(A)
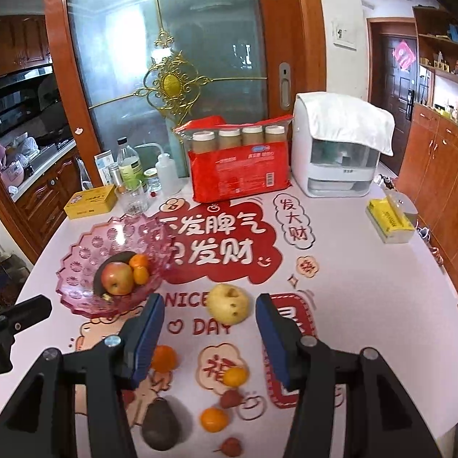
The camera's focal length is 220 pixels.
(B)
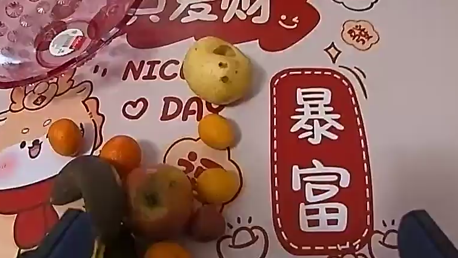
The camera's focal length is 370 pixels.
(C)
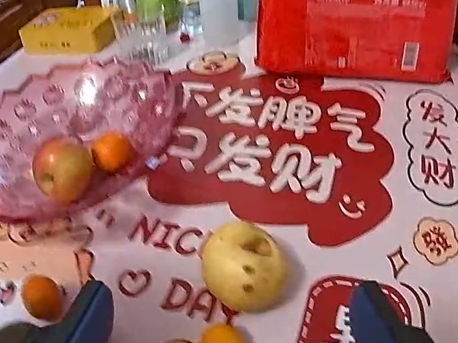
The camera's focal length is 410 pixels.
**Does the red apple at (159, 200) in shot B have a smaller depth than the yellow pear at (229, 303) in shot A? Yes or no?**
Yes.

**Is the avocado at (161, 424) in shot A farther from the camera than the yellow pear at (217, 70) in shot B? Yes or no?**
No.

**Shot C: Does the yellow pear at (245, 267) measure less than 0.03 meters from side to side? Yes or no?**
No.

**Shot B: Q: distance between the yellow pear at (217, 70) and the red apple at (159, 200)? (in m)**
0.136

